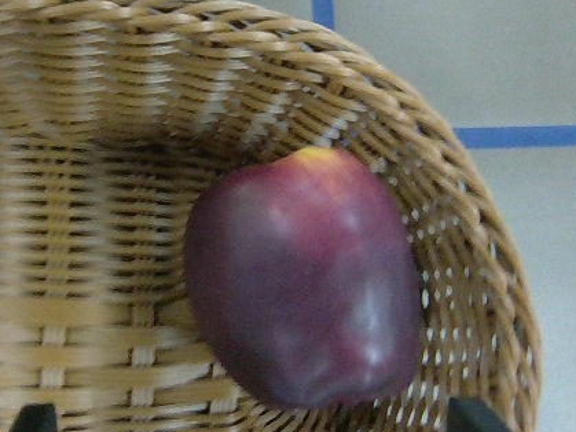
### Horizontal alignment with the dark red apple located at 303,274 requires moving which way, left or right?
I'd say right.

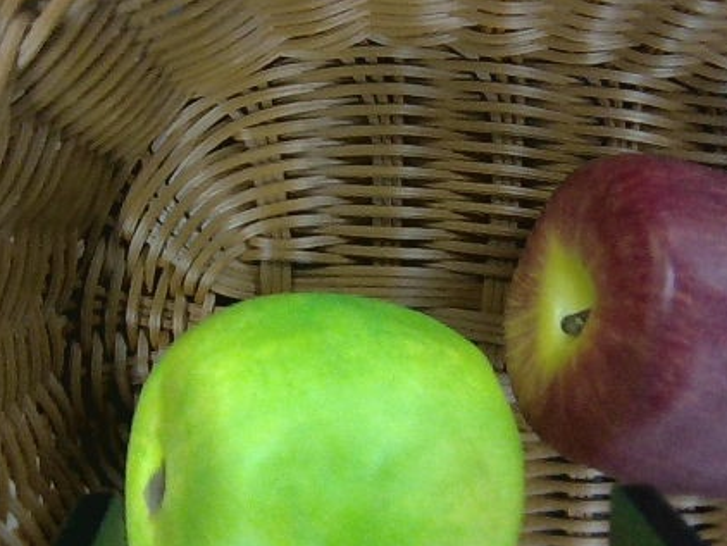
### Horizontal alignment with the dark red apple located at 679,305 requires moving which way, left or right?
I'd say right.

